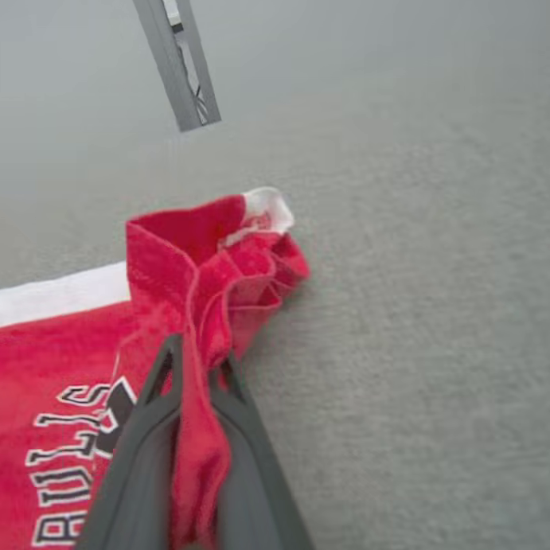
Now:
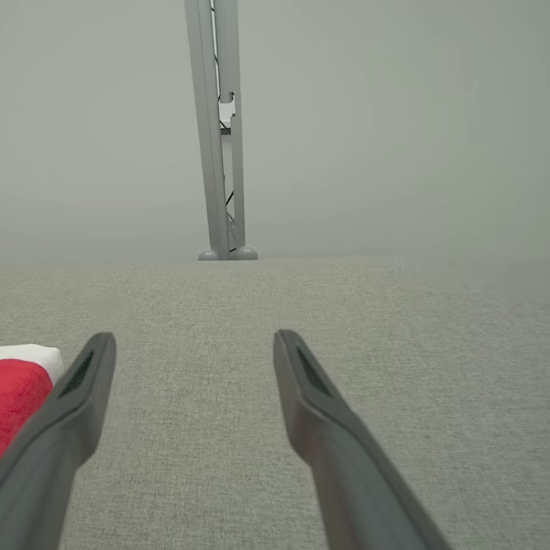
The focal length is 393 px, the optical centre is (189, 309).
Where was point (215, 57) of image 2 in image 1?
out of view
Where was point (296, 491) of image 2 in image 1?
[316, 382]
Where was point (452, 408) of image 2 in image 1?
[547, 207]
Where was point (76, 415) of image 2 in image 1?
on the gripper
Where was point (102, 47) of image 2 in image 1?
out of view
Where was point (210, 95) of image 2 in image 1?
out of view
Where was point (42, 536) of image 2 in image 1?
on the gripper
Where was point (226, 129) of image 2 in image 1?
out of view
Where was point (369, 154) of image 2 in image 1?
out of view
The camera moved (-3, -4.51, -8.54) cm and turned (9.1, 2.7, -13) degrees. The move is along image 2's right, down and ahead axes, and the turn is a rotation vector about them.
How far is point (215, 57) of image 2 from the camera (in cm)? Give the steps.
In image 1: out of view, so can't triangulate
Estimated depth ≈ 57.6 cm
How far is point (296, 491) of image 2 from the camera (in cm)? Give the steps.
In image 1: (316, 382)
Lens distortion: small
Corrected for the turn = (316, 382) rotated by (-9.1, -2.7, 13) degrees = (274, 473)
Parallax in x = 274 - 296 = -22 px
Pixels from centre = 274 - 189 = 85 px
Depth = (focal length · move right - pixels from centre · move ahead) / parallax = (393 · (-3) - 85 · (-8.54)) / (-22) = (-1179 - (-725.9)) / (-22) = -453.1 / (-22) = 20.6 cm
